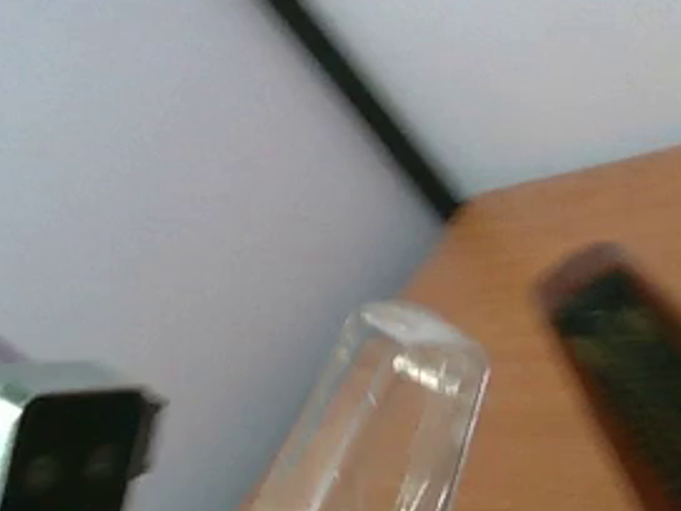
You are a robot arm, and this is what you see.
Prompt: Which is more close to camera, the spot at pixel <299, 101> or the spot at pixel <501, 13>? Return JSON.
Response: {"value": "spot at pixel <501, 13>"}

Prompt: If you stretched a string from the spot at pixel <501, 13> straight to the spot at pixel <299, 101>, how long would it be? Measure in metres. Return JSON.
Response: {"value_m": 0.260}

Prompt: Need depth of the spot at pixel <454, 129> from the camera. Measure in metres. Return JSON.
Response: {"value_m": 1.012}

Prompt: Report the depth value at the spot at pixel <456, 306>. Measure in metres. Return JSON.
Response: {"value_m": 0.871}

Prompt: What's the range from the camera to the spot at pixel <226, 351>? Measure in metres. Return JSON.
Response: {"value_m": 0.955}

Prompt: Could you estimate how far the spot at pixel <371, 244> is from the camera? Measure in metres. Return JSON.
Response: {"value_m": 1.058}

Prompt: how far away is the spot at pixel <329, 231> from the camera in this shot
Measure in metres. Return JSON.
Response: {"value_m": 1.031}

